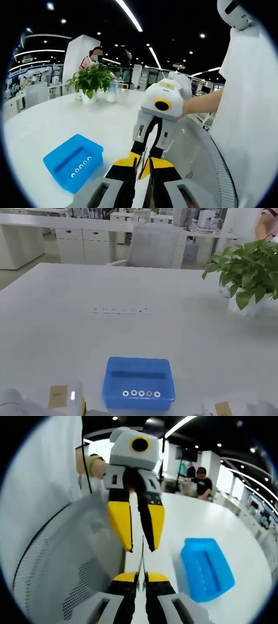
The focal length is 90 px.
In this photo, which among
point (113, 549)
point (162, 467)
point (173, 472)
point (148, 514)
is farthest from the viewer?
point (173, 472)

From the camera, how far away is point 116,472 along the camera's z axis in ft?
0.36

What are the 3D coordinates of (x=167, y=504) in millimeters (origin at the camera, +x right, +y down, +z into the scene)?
(161, -133, 517)

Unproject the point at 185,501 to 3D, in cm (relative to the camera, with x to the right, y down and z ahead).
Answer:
(34.0, -19.0, 60.9)

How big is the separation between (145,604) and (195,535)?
0.30 metres

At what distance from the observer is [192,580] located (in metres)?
0.16

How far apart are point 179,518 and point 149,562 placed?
27.7 centimetres

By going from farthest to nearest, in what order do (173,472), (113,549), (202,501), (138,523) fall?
(173,472) → (202,501) → (138,523) → (113,549)

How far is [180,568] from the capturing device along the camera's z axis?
8.13 inches

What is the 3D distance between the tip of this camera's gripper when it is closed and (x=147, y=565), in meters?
0.09

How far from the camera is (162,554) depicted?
24.0 centimetres

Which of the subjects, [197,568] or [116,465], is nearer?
[116,465]

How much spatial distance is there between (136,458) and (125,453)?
0.74 inches

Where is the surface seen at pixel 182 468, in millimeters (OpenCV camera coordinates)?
(862, -1192, 1468)

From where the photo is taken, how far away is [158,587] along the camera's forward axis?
0.217 feet

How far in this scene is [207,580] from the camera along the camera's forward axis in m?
0.17

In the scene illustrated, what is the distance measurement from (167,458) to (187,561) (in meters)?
4.20

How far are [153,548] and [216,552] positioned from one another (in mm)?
249

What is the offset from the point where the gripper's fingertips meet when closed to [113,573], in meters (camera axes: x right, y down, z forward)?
(-0.069, 0.052, 0.068)

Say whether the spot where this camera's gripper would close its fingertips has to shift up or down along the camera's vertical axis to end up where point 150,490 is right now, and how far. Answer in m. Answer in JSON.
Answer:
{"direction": "up", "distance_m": 0.108}

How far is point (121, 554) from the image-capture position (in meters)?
0.24

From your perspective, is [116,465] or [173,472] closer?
[116,465]

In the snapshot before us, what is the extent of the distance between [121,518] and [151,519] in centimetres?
2.9

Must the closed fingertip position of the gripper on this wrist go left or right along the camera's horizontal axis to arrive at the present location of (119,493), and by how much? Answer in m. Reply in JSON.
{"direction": "left", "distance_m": 0.027}

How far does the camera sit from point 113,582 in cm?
7.2

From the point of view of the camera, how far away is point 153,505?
0.10 meters
